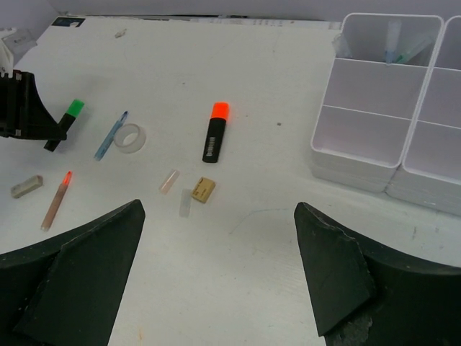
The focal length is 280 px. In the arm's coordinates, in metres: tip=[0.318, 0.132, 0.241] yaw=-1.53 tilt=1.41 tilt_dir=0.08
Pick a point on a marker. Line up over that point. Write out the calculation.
Marker: pixel (217, 126)
Going straight down, the gripper lands at: (272, 281)
Error right in the picture ≈ -0.068 m
Error up in the picture ≈ 0.229 m
Picture right, in the arm's axes = (cos(yaw), sin(yaw)) = (cos(-1.53), sin(-1.53)) = (0.041, -0.999)
Picture up, in the arm's axes = (-sin(yaw), cos(yaw)) = (0.999, 0.041)
Move = error right × picture right + error up × picture up = -0.068 × (0.041, -0.999) + 0.229 × (0.999, 0.041) = (0.226, 0.077) m
Target = tip + move = (0.318, 0.132) + (0.226, 0.077) = (0.544, 0.209) m
Length of the move = √(0.226² + 0.077²) = 0.239 m
Already lined up (within 0.02 m)? 0.239 ≥ 0.02, so no
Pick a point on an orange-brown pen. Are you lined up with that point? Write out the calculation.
Orange-brown pen: pixel (50, 215)
Going straight down, the gripper lands at: (272, 281)
Error right in the picture ≈ -0.352 m
Error up in the picture ≈ 0.110 m
Picture right, in the arm's axes = (cos(yaw), sin(yaw)) = (cos(-1.53), sin(-1.53)) = (0.041, -0.999)
Picture up, in the arm's axes = (-sin(yaw), cos(yaw)) = (0.999, 0.041)
Move = error right × picture right + error up × picture up = -0.352 × (0.041, -0.999) + 0.110 × (0.999, 0.041) = (0.095, 0.356) m
Target = tip + move = (0.318, 0.132) + (0.095, 0.356) = (0.413, 0.488) m
Length of the move = √(0.095² + 0.356²) = 0.368 m
Lined up (within 0.02 m)? 0.368 ≥ 0.02, so no
